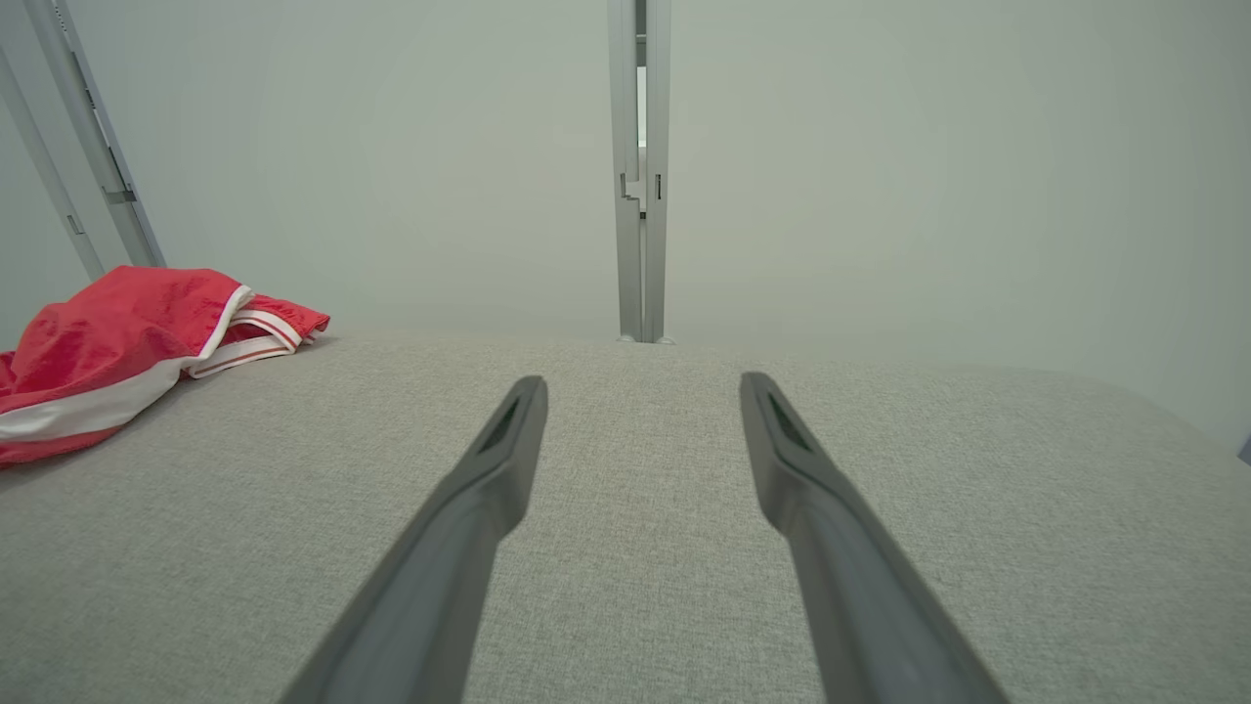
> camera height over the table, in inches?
It's 8.6 in up.
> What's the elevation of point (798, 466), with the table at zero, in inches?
Its height is 6.4 in.
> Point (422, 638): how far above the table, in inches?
It's 6.3 in up.
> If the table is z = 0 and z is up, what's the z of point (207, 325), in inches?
Its height is 1.2 in.
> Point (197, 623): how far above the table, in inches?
It's 0.0 in up.
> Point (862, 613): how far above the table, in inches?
It's 6.3 in up.
